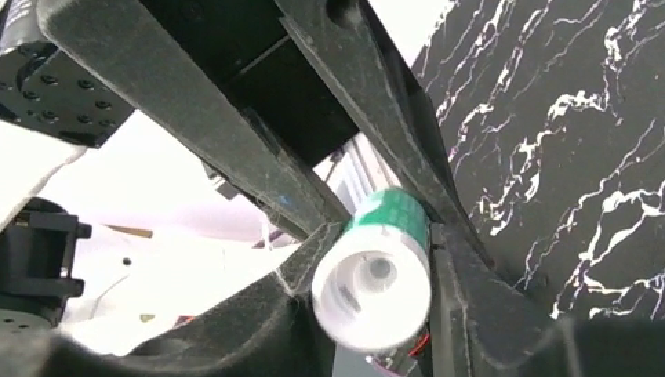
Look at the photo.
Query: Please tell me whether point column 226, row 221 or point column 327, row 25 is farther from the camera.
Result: Farther: point column 226, row 221
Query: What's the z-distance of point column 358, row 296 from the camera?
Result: Estimated at 117 mm.
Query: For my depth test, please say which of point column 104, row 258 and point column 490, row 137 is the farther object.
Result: Point column 490, row 137, I'd say.
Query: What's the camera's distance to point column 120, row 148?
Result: Approximately 794 mm.
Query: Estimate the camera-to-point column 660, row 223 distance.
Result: Looks like 398 mm.
